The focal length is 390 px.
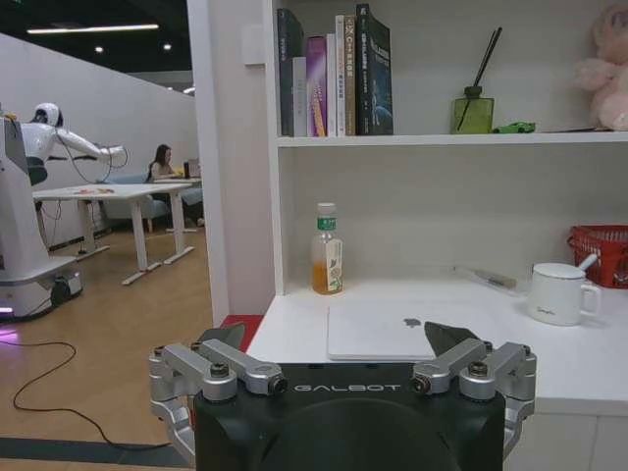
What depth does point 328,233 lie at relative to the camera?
85.6 centimetres

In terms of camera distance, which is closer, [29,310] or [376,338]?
[376,338]

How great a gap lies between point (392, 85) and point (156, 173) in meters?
4.598

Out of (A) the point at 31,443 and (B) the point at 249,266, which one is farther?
(A) the point at 31,443

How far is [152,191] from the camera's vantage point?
138.87 inches

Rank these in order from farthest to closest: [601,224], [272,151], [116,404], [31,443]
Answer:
[116,404], [31,443], [601,224], [272,151]

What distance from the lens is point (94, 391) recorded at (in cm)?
179.5

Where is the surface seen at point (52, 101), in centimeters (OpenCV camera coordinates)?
(-258.9, -138.4, 378.1)

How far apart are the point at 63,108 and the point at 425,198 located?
14.697ft

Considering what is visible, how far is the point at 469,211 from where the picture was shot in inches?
40.38

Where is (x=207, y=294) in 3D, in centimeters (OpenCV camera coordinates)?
(-82.5, 40.8, 296.8)

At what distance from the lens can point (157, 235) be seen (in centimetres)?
497.1

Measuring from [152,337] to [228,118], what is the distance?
5.642 ft

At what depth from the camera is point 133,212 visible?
2.965 m

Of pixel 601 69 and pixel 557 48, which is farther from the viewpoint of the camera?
pixel 557 48

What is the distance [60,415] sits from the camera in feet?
5.357

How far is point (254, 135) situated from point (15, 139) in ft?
7.403

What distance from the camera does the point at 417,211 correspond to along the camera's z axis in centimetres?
103.8

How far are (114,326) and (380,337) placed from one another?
2.304 m

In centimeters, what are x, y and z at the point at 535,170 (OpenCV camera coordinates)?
(56.5, -18.4, 98.6)

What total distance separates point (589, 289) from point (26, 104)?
489.5cm

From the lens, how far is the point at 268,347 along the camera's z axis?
2.127 ft

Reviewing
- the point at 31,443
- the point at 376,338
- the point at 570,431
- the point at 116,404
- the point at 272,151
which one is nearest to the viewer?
the point at 570,431
